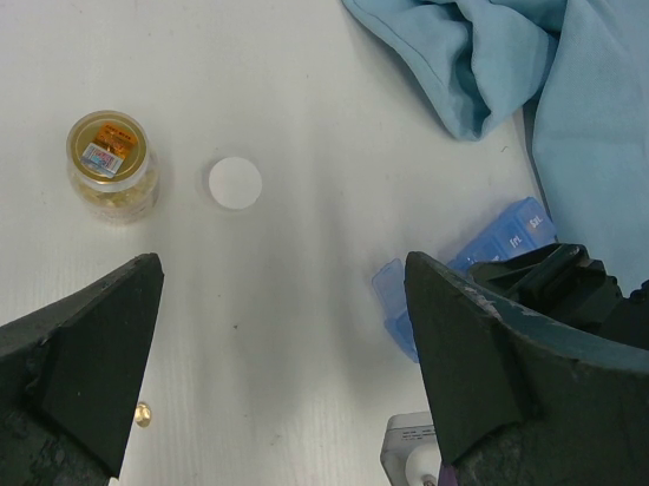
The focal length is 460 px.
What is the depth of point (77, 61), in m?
0.328
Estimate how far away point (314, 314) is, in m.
0.335
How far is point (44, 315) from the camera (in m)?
0.094
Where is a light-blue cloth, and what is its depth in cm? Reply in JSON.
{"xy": [507, 13], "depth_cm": 37.9}
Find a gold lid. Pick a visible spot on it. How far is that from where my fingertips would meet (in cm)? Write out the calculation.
Where the fingertips would meet: pixel (280, 261), depth ≈ 14.9 cm
Gold lid: pixel (83, 135), depth ≈ 22.6 cm
Forward = object depth - fingertip depth = 22.6 - 14.9 = 7.7 cm
Right of the fingertips ≈ -9.9 cm
Down from the fingertips ≈ -5.2 cm
Total distance = sqrt(forward^2 + right^2 + down^2) = sqrt(7.7^2 + (-9.9)^2 + (-5.2)^2) = 13.6 cm
